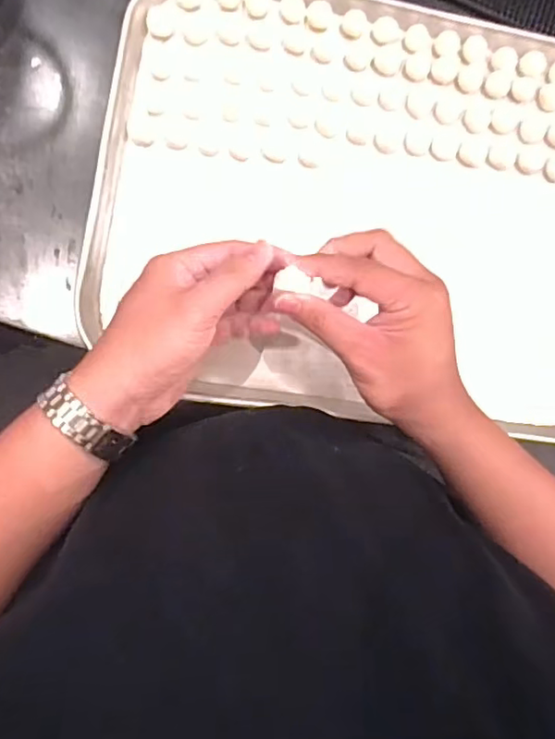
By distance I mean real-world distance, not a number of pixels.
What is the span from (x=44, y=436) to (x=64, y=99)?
29.5cm

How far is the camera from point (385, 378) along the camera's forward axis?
1.191ft

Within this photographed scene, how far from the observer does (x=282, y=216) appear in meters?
0.495

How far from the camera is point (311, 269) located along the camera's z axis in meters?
0.363

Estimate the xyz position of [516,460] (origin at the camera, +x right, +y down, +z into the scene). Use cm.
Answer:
(14.9, 5.5, 36.9)

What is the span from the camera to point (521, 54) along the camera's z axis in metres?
0.502

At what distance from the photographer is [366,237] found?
37.8 cm

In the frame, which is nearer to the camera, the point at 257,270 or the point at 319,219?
the point at 257,270

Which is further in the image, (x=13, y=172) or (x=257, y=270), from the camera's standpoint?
(x=13, y=172)

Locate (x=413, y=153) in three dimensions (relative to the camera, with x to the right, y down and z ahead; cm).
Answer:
(12.1, -19.3, 50.3)

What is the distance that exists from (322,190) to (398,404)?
0.725 ft

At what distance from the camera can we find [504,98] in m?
0.506

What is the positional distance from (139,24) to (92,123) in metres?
0.088

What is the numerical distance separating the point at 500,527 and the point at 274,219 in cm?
29.3

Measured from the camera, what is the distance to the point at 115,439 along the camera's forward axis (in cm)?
34.9

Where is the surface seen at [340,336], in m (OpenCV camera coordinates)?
(0.039, -0.022, 0.362)

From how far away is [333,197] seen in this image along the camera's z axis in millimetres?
496

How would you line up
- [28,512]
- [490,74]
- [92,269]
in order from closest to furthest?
1. [28,512]
2. [92,269]
3. [490,74]

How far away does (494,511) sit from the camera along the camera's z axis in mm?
366

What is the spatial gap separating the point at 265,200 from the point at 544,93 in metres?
0.279

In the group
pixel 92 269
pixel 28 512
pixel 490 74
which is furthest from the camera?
pixel 490 74

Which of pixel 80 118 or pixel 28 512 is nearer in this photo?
pixel 28 512

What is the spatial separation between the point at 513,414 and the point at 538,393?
3.0 cm
